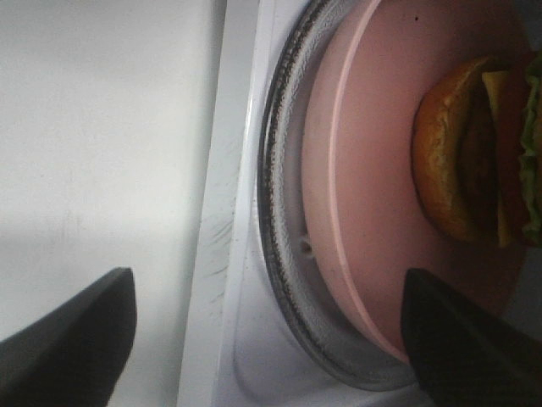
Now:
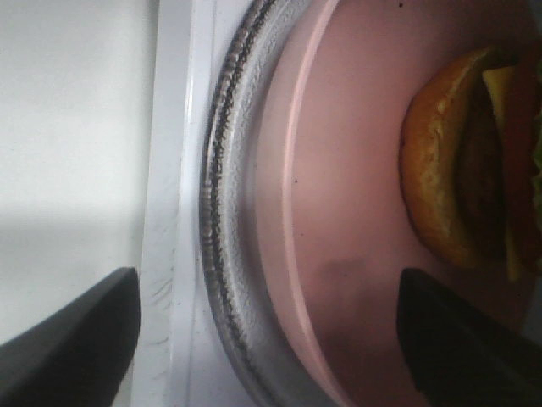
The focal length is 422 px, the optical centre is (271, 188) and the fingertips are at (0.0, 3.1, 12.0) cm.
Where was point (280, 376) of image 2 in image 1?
[309, 305]
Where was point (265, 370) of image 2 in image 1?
[299, 300]
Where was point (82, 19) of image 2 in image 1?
[163, 16]
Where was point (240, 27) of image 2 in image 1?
[295, 28]
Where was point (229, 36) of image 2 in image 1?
[285, 34]
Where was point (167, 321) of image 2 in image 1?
[226, 254]
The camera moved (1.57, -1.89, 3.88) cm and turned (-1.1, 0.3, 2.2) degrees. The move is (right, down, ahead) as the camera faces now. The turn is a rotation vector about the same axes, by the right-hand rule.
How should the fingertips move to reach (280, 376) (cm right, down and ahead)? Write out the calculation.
Same point in image 1: (309, 305)
Lens distortion: small
Corrected for the turn = (309, 305) rotated by (1.1, -0.3, -2.2) degrees = (311, 295)
Parallax in y = 295 - 376 = -81 px
Pixels from centre = 295 - 188 = 107 px
Depth = (focal length × move down - pixels from centre × move ahead) / parallax = (422 × (-1.89) - 107 × 3.88) / (-81) = (-797.58 - 415.16) / (-81) = -1212.74 / (-81) = 15.0 cm
Right of the camera = (x - centre x) × depth / focal length = (280 - 271) × 15.0 / 422 = 0.3 cm
Down from the camera = (y - centre y) × depth / focal length = (376 - 188) × 15.0 / 422 = 6.7 cm
Offset = (right, down, depth) - fingertips = (0.3, 6.7, 15.0) - (0.0, 3.1, 12.0) = (0.3, 3.6, 3.0) cm
Between the fingers? no
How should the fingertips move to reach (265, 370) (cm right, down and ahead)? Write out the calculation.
Same point in image 1: (299, 300)
Lens distortion: small
Corrected for the turn = (299, 300) rotated by (1.1, -0.3, -2.2) degrees = (301, 290)
Parallax in y = 290 - 370 = -80 px
Pixels from centre = 290 - 188 = 102 px
Depth = (focal length × move down - pixels from centre × move ahead) / parallax = (422 × (-1.89) - 102 × 3.88) / (-80) = (-797.58 - 395.76) / (-80) = -1193.34 / (-80) = 14.9 cm
Right of the camera = (x - centre x) × depth / focal length = (265 - 271) × 14.9 / 422 = -0.2 cm
Down from the camera = (y - centre y) × depth / focal length = (370 - 188) × 14.9 / 422 = 6.4 cm
Offset = (right, down, depth) - fingertips = (-0.2, 6.4, 14.9) - (0.0, 3.1, 12.0) = (-0.2, 3.3, 2.9) cm
Between the fingers? no
